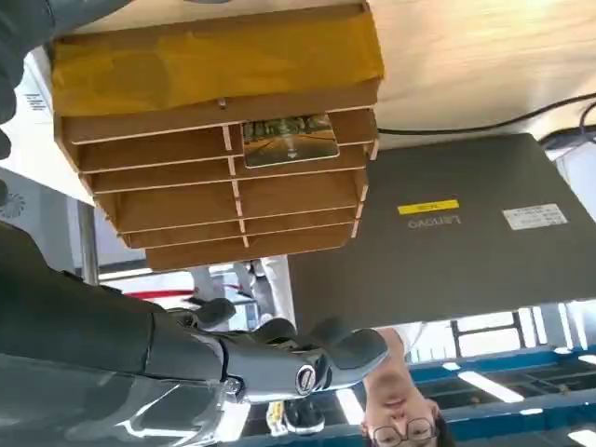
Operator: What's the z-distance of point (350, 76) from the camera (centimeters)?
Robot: Approx. 25 cm
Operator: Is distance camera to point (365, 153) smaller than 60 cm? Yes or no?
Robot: Yes
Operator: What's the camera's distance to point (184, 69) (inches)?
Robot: Approx. 10 in
